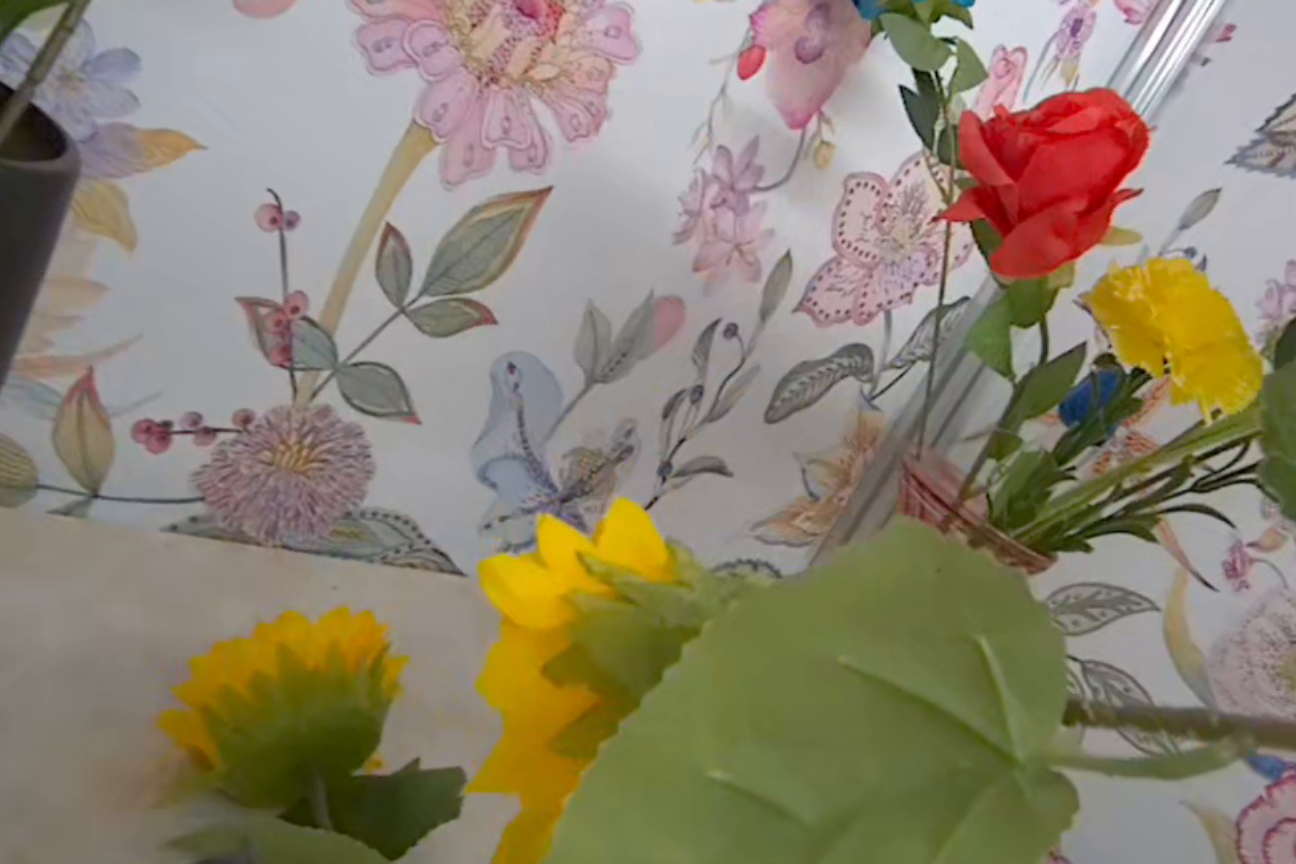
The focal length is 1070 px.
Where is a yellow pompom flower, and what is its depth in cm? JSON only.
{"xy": [290, 691], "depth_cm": 39.6}
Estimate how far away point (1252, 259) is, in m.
0.790
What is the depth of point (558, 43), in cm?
56.0
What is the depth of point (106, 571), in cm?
47.2
